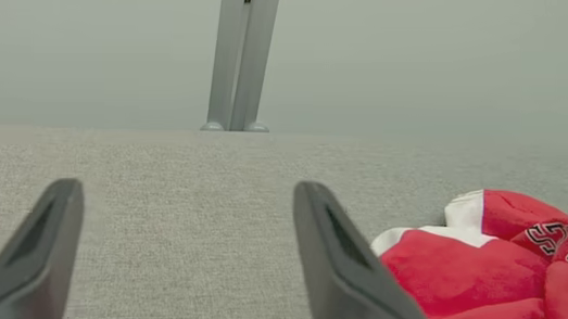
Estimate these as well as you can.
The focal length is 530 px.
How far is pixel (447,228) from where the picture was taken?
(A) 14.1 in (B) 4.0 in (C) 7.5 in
(A) 14.1 in
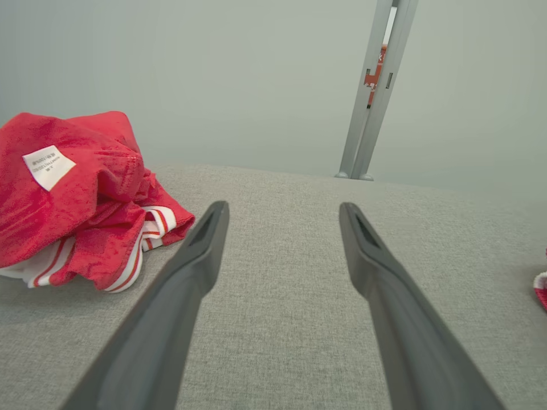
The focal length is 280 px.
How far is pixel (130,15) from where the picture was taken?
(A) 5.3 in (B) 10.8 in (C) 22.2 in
(C) 22.2 in
